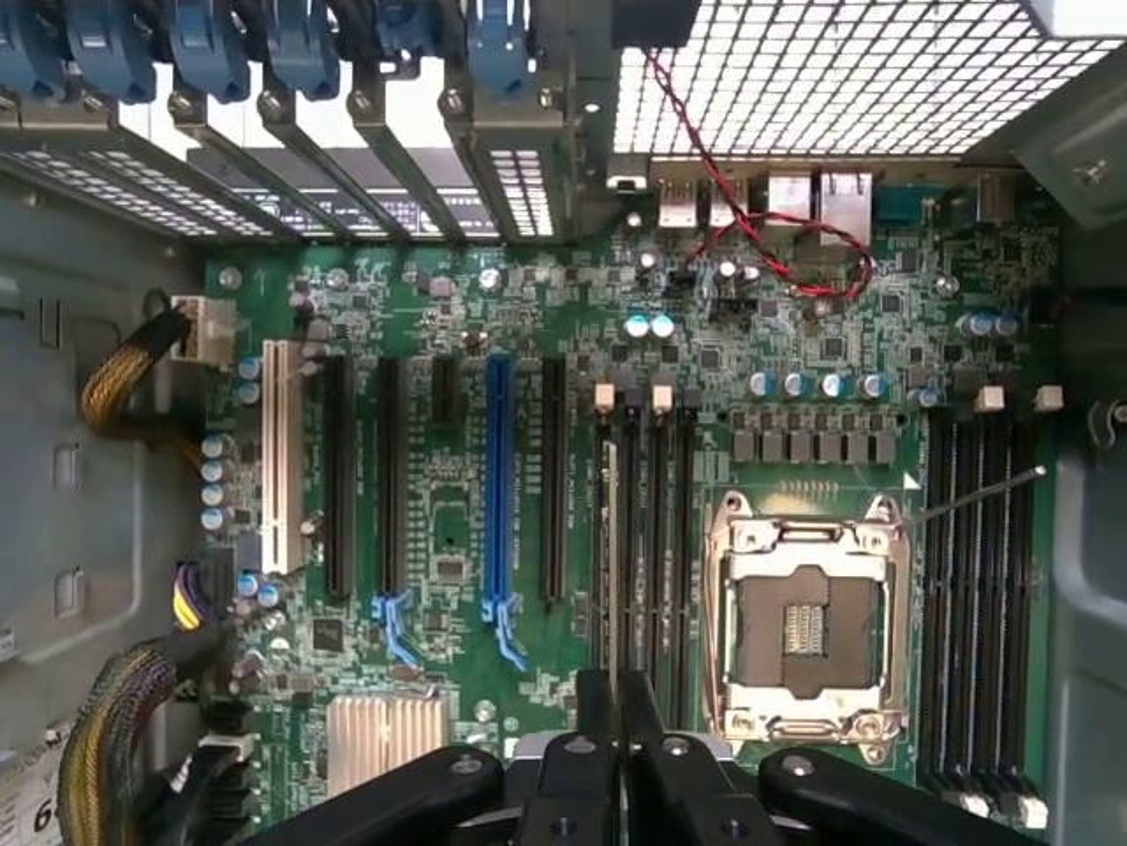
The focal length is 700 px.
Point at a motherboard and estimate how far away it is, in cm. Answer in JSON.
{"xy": [502, 471], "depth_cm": 25.9}
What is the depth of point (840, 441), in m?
0.259
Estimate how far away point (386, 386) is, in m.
0.260
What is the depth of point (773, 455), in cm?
25.6
